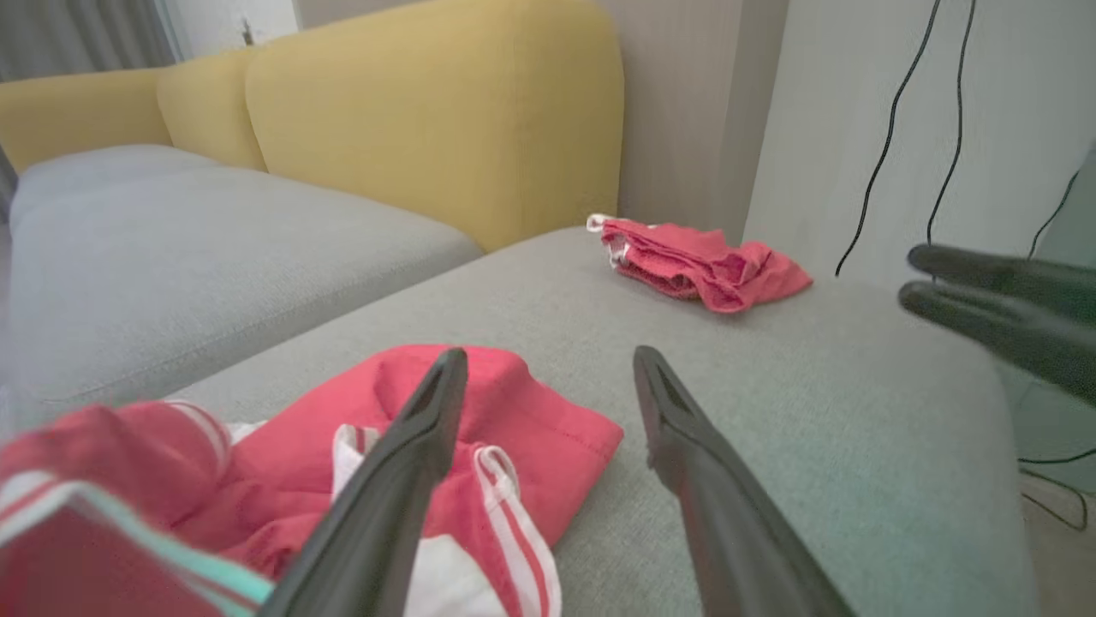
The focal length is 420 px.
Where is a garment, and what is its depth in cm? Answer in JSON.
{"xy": [682, 260], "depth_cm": 33.9}
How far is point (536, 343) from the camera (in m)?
0.302
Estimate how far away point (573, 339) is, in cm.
30.6
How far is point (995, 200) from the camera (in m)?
0.666
